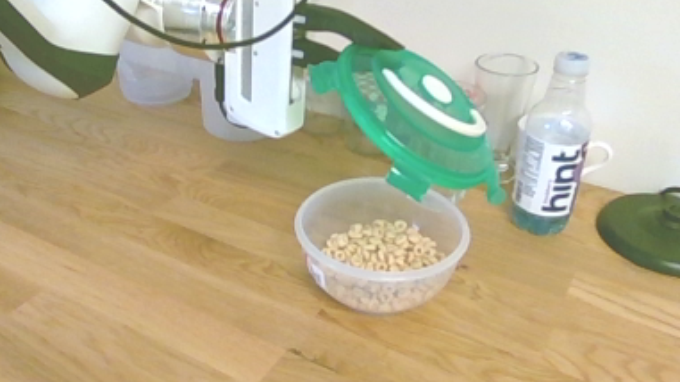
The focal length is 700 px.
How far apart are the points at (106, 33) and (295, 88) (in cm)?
17.9
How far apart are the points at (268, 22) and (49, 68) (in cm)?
19.0
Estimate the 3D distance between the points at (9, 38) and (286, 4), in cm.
22.6
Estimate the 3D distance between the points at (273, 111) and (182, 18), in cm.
11.9
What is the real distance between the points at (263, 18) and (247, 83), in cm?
6.7
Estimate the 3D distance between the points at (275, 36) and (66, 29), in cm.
17.7
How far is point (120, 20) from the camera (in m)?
0.61
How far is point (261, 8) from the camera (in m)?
0.62
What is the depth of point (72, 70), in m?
0.58
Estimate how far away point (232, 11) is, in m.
0.64
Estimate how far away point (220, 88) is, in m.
0.69
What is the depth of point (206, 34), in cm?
64.0
